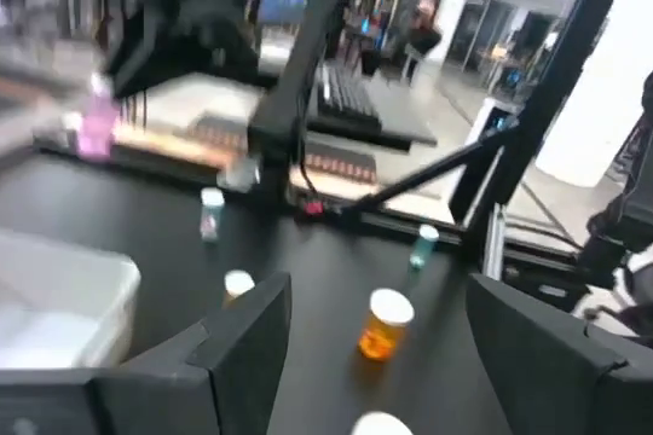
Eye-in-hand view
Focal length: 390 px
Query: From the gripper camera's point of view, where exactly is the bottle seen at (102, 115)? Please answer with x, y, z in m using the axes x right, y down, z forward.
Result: (-0.199, -0.086, 0.317)
